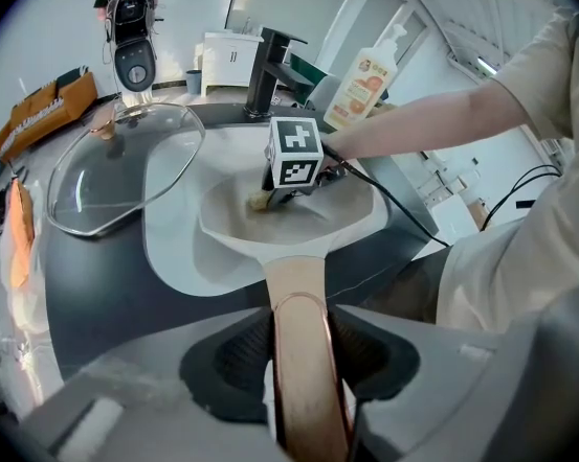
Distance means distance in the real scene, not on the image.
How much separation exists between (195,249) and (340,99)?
447 mm

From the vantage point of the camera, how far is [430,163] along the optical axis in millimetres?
2597

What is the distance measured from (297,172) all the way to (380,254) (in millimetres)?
187

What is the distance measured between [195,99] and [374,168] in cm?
226.0

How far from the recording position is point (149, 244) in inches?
6.01

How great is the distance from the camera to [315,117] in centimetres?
37.8

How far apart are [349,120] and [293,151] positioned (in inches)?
11.47

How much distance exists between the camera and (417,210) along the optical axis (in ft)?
1.10

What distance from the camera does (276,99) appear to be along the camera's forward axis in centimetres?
147.2

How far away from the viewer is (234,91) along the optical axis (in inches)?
66.37

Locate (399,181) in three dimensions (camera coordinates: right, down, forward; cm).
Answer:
(30.2, -13.6, 36.8)

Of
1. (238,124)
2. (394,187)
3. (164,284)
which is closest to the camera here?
(164,284)

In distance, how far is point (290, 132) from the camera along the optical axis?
7.09 inches

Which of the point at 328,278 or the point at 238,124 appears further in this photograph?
the point at 238,124

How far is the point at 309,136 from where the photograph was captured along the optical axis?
18.4 centimetres

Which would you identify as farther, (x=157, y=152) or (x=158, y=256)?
(x=157, y=152)

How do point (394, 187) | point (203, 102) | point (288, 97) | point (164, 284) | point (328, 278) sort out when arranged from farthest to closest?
point (288, 97), point (203, 102), point (394, 187), point (328, 278), point (164, 284)

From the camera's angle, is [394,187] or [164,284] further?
[394,187]

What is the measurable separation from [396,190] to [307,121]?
11.59 inches

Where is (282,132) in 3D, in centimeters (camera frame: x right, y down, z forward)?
(-1.0, -12.5, 17.9)

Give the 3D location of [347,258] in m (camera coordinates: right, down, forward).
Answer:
(0.083, 0.041, 0.220)

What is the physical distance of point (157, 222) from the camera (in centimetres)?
17.0

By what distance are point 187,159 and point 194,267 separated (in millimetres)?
179
